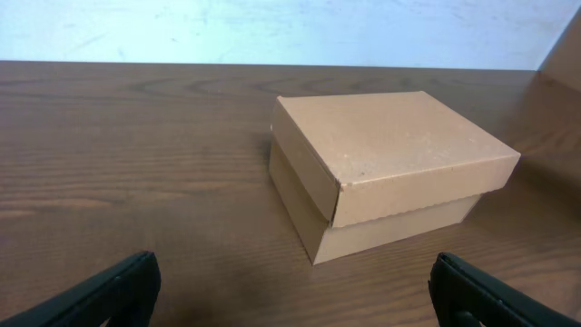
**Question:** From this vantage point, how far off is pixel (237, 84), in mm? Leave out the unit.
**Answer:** 524

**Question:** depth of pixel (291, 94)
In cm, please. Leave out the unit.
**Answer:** 52.3

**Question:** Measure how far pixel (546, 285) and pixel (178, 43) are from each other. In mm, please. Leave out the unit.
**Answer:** 628

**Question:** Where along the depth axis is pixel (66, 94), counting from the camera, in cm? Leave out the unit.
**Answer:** 42.4

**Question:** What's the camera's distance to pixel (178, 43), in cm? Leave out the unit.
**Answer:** 53.9

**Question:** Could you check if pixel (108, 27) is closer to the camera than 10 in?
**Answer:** No.

